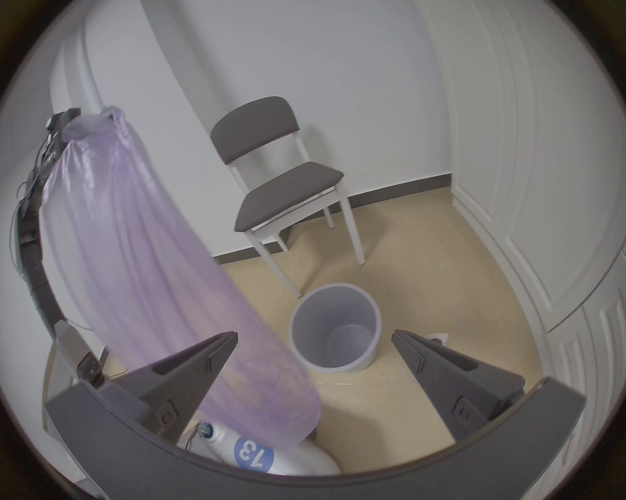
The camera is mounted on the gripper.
1. Need depth of the spot at pixel <243, 252> from the camera.
a: 1.116 m
b: 2.066 m
a
2. Compute the depth of the spot at pixel <285, 107> in camera coordinates.
a: 0.604 m
b: 0.318 m
a
3. How far back from the lens is the spot at pixel <419, 124>?
a: 0.693 m
b: 0.994 m
a
4. Give me the range from the camera to the spot at pixel <306, 282>.
a: 0.823 m
b: 0.406 m
a
5. The spot at pixel <397, 119>: more than 1.3 m from the lens or not?
a: No
b: Yes
a
